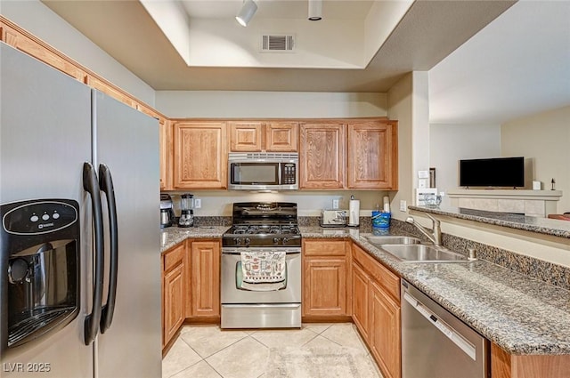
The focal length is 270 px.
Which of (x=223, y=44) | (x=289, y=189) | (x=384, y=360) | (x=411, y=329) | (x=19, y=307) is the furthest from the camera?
(x=289, y=189)

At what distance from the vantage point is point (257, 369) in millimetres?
2123

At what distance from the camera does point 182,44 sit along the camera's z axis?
7.82 ft

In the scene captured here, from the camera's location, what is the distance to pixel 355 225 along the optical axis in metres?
3.19

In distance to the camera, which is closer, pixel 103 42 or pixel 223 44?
pixel 103 42

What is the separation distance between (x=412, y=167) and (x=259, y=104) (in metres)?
1.88

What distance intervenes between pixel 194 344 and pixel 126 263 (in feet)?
5.54

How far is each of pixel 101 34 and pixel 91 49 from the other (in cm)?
19

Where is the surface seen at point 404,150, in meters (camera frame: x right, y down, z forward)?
(1.26, -0.40, 2.90)

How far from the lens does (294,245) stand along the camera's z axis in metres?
2.70

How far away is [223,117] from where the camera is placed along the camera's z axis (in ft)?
10.9

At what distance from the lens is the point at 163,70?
2.70 metres

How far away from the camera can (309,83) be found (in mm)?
3039

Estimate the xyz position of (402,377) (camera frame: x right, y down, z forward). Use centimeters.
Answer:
(72, 116, 168)

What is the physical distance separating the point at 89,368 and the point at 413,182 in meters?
2.73

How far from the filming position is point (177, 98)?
10.9ft

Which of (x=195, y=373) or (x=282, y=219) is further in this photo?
(x=282, y=219)

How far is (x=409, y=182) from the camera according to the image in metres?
2.80

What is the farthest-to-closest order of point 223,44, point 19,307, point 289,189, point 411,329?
point 289,189 > point 223,44 > point 411,329 > point 19,307

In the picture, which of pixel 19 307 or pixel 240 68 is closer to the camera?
pixel 19 307

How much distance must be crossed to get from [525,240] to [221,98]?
309 cm

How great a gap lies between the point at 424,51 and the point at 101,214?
2587mm

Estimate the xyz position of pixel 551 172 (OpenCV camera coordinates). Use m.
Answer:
(5.90, -0.35, 6.07)
